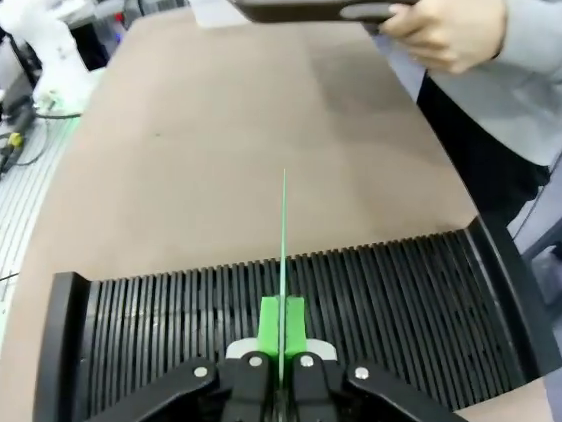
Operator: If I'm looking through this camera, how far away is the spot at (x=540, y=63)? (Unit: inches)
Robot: roughly 10.4 inches
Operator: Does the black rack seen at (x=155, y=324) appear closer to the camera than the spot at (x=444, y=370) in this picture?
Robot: no
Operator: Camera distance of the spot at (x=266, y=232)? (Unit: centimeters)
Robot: roughly 39.7 centimeters
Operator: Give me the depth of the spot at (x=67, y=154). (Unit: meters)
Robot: roughly 0.535 meters
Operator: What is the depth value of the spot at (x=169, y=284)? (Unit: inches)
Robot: roughly 13.4 inches
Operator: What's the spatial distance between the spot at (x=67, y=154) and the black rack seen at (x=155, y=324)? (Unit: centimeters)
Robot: roughly 39.0 centimeters
